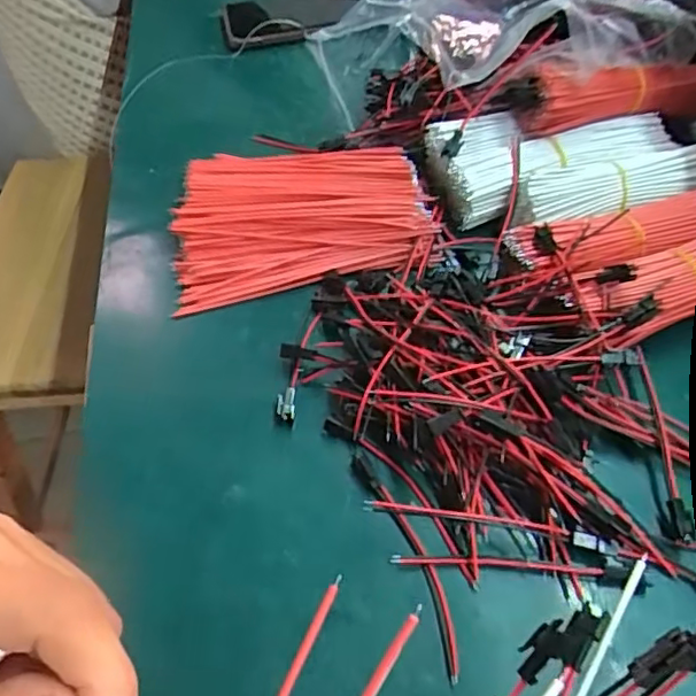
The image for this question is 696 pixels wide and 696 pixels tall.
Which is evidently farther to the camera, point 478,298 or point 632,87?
point 632,87

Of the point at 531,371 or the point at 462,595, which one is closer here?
the point at 462,595

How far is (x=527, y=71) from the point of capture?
1.313ft

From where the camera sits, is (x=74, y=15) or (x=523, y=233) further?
(x=74, y=15)

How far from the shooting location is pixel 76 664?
164 mm

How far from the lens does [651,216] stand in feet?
1.19

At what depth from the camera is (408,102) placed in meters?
0.43

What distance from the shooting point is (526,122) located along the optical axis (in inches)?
15.90

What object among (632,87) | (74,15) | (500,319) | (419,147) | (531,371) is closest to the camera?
(531,371)

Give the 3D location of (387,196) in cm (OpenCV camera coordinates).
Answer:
(2.3, -9.0, 40.0)

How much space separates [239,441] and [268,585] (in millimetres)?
74

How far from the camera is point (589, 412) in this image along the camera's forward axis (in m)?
0.31

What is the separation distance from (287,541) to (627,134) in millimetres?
310

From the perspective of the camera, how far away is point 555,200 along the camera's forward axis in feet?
1.24

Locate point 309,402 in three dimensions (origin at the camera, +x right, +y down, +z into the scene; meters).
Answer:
(-0.019, 0.027, 0.336)

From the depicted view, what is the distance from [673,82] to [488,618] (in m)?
0.34

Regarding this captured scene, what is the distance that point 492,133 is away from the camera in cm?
40.9

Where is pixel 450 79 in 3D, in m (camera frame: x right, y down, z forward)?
(0.061, -0.158, 0.397)

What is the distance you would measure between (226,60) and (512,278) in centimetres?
33.8

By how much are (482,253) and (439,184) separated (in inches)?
2.33

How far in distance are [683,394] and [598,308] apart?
65 millimetres

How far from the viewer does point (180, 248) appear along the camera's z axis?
0.39 metres

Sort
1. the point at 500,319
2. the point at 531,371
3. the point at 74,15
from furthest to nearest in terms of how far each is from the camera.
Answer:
the point at 74,15 → the point at 500,319 → the point at 531,371
